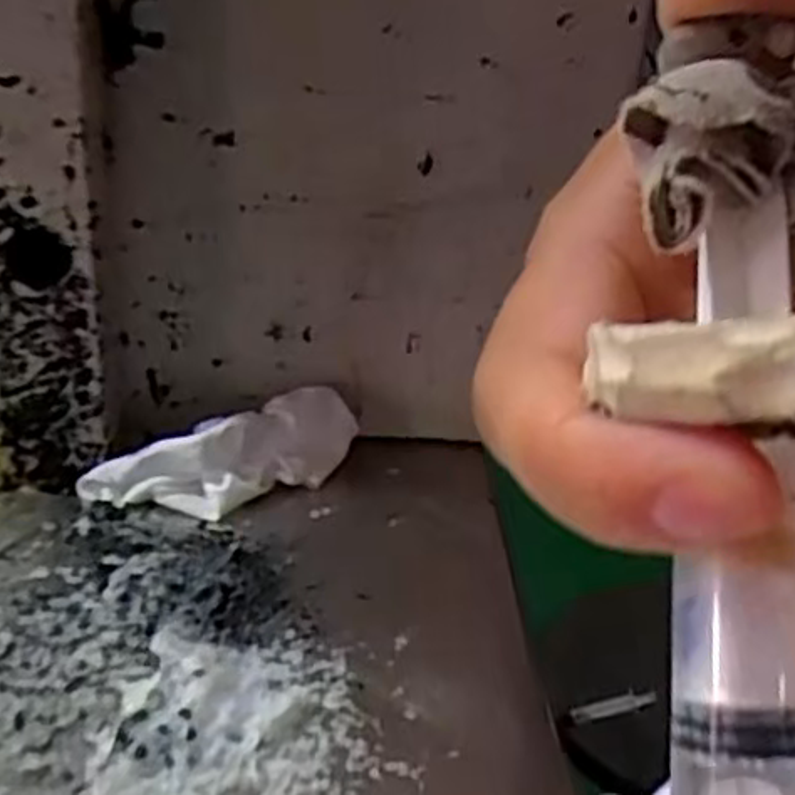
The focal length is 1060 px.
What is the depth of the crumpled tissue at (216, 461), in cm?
41.2
